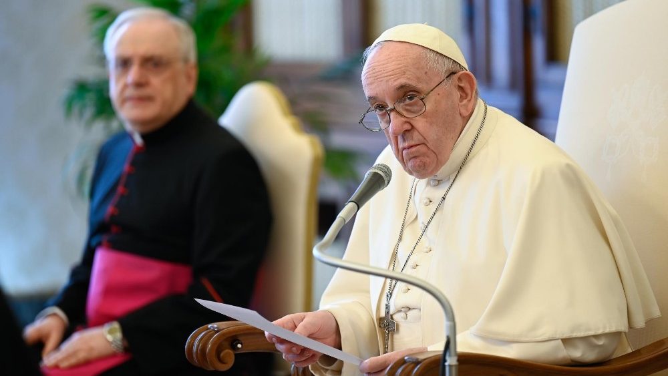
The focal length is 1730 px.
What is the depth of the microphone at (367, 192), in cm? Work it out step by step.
Edge pixels: (388, 166), (338, 216)
Real size parallel to the image plane ≈ 14.6 cm
Size in the image = sqrt((388 - 338)^2 + (216 - 166)^2) = 71 px
Distance from the camera = focal length * real size / size in the image = 1730 * 14.6 / 71 = 355.7 cm
